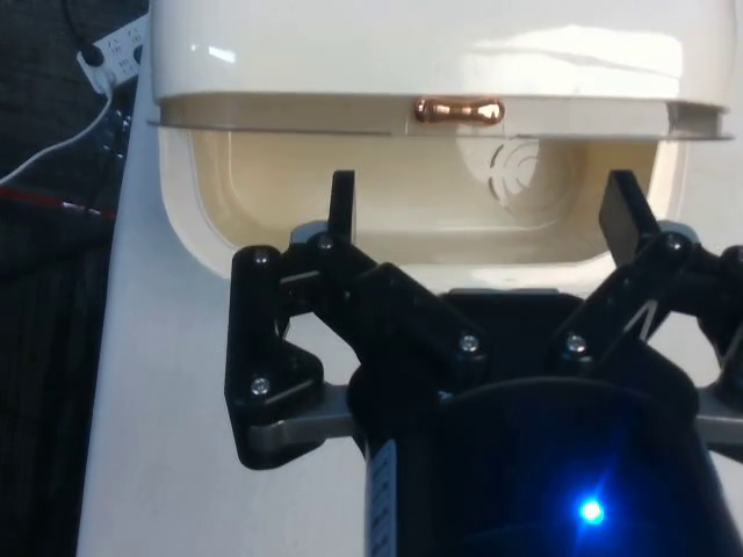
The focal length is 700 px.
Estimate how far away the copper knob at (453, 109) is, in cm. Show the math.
True span ≈ 4.3 cm
Edge pixels: (413, 107), (504, 112)
Span in the image = √((504 - 413)² + (112 - 107)²) = 91 px
Depth = focal length × true span / span in the image = 700 × 4.3 / 91 = 33.1 cm
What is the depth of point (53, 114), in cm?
134.6
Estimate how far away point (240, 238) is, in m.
0.519
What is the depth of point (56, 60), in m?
1.324
